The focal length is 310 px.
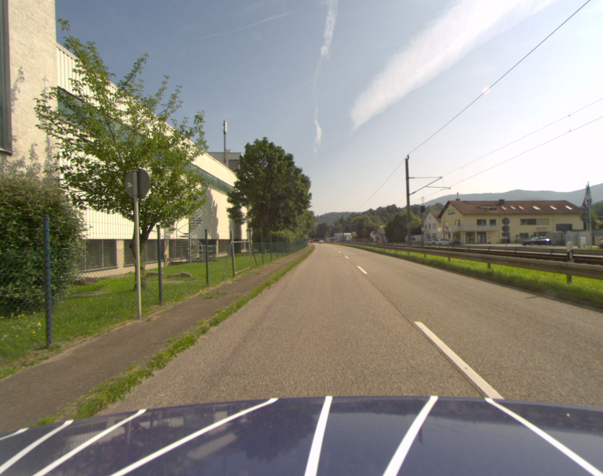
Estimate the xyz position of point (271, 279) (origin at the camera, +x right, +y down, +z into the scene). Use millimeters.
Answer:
(-1103, 1649, 12482)

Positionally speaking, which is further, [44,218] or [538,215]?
[538,215]

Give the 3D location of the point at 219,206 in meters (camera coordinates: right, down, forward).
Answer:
(-8.32, -3.30, 33.64)

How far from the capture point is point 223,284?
37.9ft

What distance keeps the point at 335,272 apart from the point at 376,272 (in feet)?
6.98

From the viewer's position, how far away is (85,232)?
274 inches

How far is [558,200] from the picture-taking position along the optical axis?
66.9 metres

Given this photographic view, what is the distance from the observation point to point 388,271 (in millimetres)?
14972

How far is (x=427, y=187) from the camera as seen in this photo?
30272 mm

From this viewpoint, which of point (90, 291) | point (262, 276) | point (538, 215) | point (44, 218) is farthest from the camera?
point (538, 215)

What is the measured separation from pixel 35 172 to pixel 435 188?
29754 mm

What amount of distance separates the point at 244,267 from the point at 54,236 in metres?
10.7

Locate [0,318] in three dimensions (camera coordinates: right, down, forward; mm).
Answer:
(-5521, 1492, 6318)

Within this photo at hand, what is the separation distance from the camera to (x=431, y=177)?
98.8 ft

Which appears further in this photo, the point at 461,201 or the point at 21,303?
the point at 461,201

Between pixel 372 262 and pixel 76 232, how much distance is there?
16693mm

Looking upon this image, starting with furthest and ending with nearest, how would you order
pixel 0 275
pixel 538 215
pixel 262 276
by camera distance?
pixel 538 215, pixel 262 276, pixel 0 275

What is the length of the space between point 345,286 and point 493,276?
5052 millimetres

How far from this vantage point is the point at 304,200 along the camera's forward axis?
30582mm

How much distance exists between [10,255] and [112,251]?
486 inches

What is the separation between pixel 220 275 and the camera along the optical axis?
14.2 meters

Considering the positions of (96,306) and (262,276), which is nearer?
(96,306)

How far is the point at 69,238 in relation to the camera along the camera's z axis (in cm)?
679
